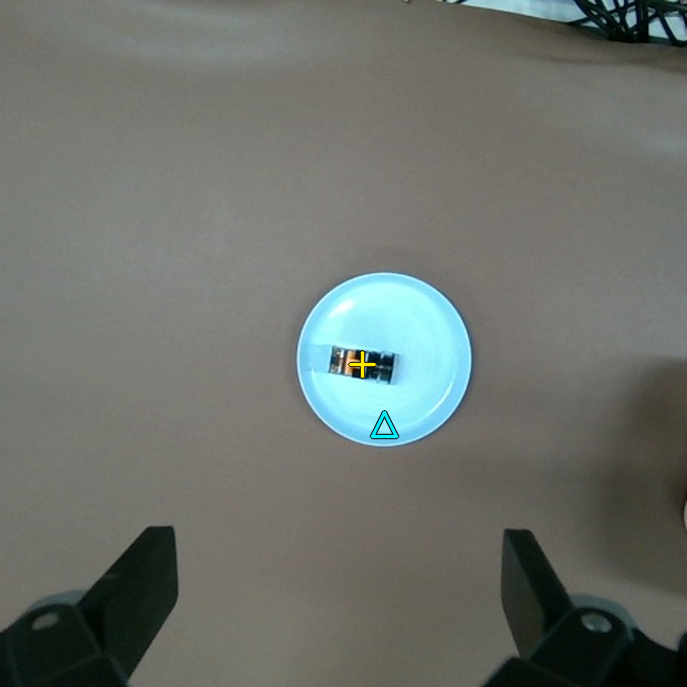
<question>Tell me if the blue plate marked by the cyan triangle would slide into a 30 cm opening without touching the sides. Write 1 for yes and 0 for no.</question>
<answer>1</answer>
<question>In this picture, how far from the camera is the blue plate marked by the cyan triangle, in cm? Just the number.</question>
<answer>61.0</answer>
